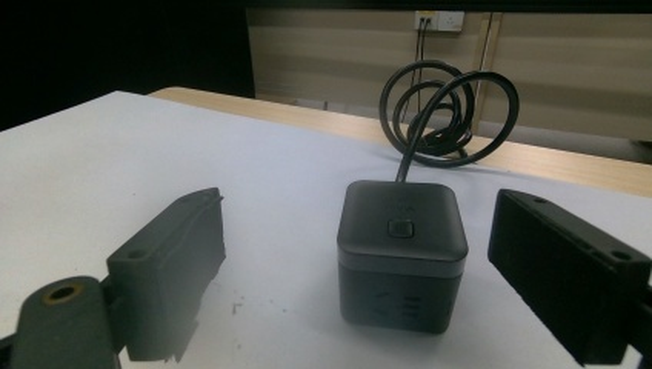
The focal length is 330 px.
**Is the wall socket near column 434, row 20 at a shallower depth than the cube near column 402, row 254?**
No

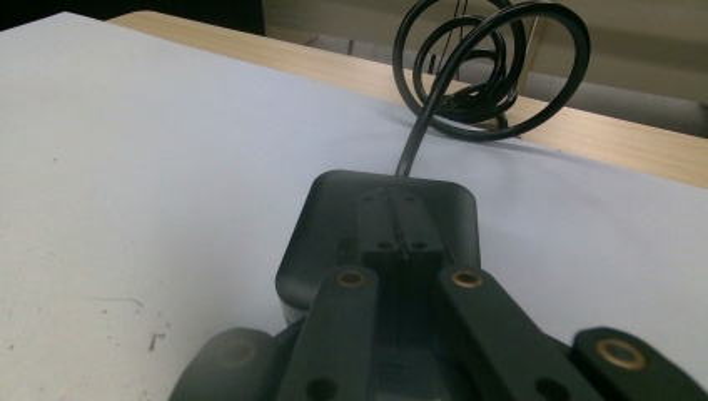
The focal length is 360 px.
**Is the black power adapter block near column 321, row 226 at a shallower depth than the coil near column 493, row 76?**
Yes

